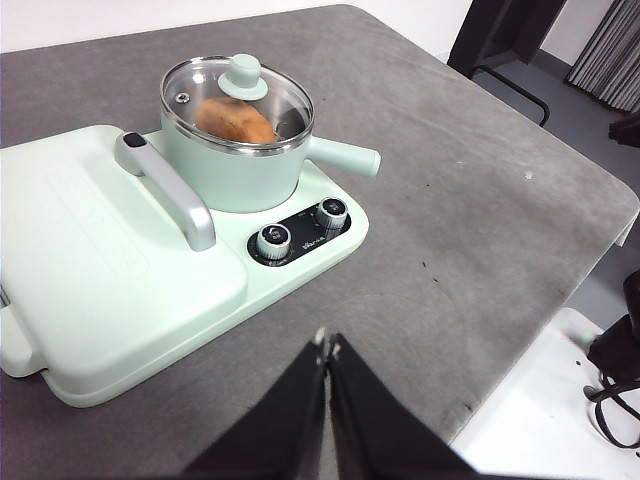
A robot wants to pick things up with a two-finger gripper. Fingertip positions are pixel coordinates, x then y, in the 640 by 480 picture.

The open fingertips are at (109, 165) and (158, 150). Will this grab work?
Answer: No

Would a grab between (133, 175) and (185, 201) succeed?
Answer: No

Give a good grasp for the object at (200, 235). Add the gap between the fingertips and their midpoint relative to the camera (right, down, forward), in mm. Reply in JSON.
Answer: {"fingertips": [[116, 193], [214, 201]], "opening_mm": 84, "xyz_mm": [-148, -39, 418]}

